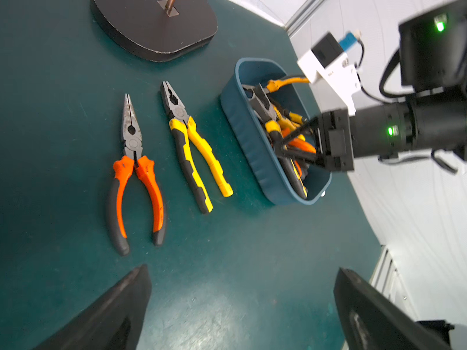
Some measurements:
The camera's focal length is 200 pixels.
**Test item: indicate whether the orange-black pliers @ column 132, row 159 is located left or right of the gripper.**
left

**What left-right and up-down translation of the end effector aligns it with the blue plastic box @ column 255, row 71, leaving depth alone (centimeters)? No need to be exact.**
2 cm right, 8 cm up

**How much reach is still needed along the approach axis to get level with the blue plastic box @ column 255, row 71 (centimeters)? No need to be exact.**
roughly 33 cm

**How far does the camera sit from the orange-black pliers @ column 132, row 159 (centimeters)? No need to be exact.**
roughly 21 cm

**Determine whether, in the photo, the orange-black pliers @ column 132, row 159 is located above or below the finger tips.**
above

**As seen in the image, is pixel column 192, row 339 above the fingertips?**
no

